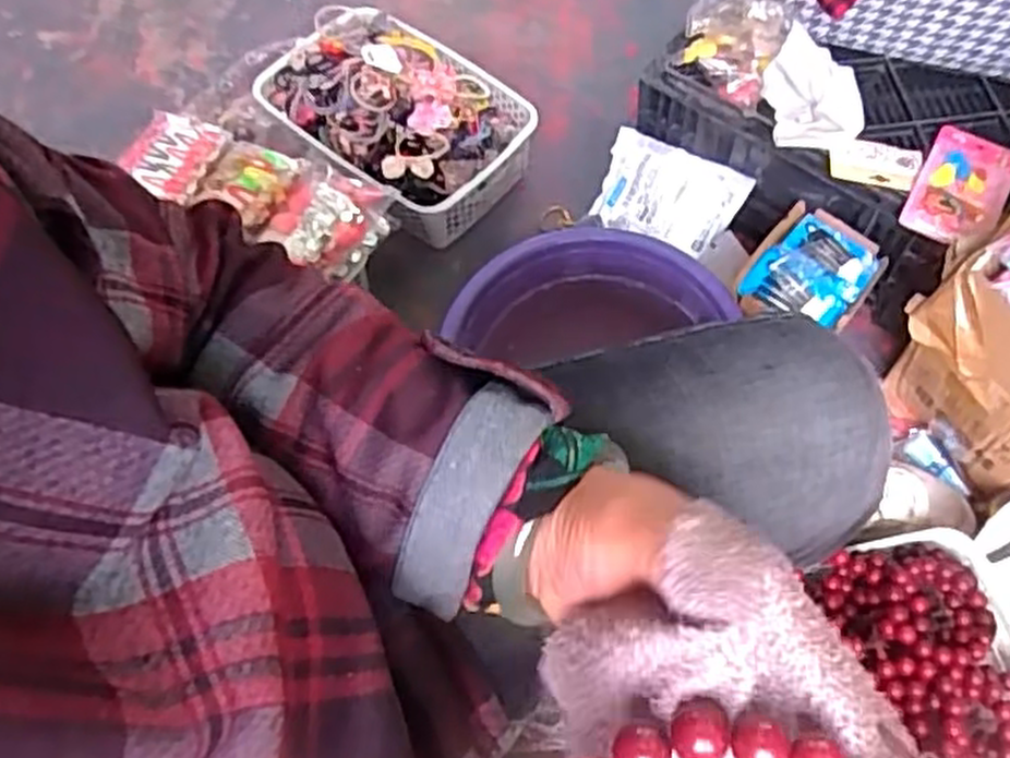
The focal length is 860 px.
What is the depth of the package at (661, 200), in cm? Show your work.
Edge pixels: (610, 151), (742, 206)
Physical span: about 15.5 cm
Span in pixels = sqrt((742 - 610)^2 + (206 - 151)^2) = 143 px
Distance from the camera = focal length * physical span / span in pixels = 860 * 15.5 / 143 = 93.2 cm
